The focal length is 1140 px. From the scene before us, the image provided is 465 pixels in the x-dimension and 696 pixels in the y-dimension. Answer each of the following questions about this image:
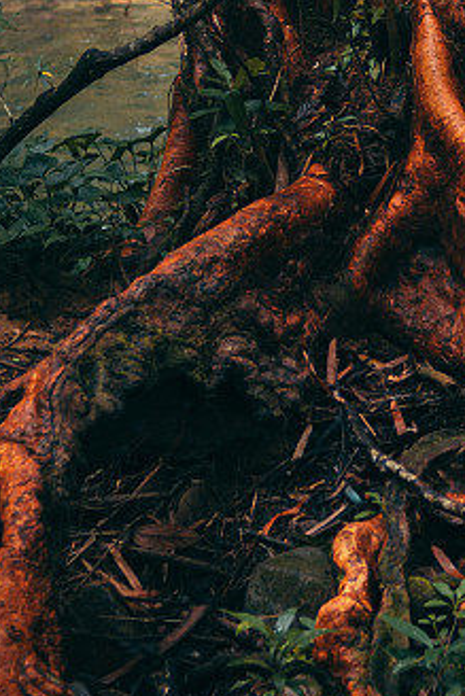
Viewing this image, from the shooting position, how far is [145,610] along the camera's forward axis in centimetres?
290

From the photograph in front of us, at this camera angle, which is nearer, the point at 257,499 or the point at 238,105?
the point at 257,499

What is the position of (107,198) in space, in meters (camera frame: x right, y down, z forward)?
(-0.51, -0.62, 4.69)

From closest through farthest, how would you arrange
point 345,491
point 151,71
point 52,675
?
point 52,675 < point 345,491 < point 151,71

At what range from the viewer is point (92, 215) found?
469cm

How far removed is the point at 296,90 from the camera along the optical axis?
396 cm

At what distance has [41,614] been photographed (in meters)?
2.54

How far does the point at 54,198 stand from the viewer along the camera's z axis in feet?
15.4

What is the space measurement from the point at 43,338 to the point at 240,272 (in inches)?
38.7

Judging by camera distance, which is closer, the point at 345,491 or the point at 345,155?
the point at 345,491

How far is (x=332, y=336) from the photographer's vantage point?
11.5ft

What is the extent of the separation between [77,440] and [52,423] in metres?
0.08

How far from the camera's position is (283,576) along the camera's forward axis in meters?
2.87

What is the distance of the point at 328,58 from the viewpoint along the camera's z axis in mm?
4000

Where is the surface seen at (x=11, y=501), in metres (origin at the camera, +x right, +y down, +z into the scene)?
(-0.49, 0.34, 2.68)

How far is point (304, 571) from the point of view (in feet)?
9.39

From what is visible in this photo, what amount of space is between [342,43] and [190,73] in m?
0.59

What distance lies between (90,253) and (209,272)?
4.16ft

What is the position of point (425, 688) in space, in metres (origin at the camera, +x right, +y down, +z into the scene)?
(0.40, 0.69, 2.46)

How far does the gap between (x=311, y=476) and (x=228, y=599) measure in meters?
0.47

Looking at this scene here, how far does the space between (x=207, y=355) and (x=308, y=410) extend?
0.34 meters

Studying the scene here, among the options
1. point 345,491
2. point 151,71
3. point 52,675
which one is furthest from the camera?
point 151,71

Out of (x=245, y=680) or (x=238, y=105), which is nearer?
(x=245, y=680)
